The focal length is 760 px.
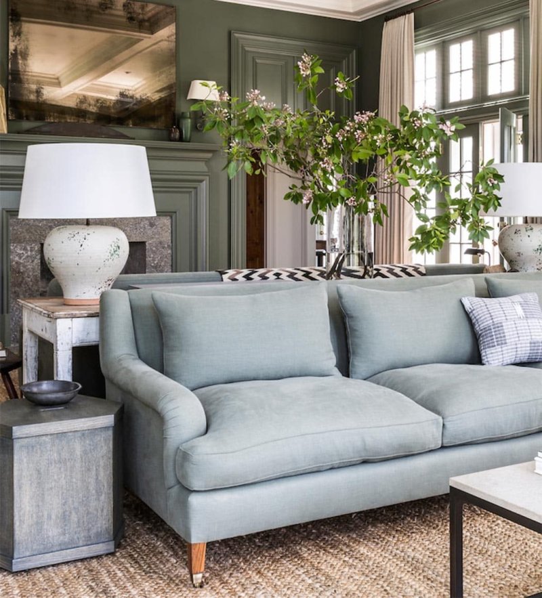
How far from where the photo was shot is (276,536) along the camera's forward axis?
2.48 metres

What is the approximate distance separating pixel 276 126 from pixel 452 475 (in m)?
1.49

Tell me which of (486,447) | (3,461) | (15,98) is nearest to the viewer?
(3,461)

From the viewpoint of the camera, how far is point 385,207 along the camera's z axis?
3168 millimetres

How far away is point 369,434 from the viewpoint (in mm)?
2365

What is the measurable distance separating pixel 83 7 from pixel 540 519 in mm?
6119

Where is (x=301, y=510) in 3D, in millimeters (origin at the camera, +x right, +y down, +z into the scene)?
(91, 637, 2283)

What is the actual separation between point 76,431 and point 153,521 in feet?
1.83

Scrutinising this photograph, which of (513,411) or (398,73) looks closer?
(513,411)

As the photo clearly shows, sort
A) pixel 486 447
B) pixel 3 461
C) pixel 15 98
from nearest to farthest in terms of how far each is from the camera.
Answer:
pixel 3 461
pixel 486 447
pixel 15 98

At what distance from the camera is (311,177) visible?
129 inches

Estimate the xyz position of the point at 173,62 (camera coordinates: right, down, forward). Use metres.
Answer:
(-0.89, -2.16, 6.95)

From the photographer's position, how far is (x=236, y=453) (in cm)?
213

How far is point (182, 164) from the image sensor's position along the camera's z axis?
268 inches

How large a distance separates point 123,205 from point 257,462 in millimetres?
1152

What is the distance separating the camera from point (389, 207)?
24.4 feet

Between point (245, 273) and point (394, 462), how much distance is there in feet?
4.72

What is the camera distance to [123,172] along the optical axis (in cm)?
283

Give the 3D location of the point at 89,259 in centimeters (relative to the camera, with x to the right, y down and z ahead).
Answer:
(-70, -15, 294)

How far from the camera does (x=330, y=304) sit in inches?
122

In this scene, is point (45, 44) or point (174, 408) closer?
point (174, 408)

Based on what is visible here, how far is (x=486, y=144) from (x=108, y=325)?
15.5ft

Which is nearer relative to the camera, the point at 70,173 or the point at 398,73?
the point at 70,173
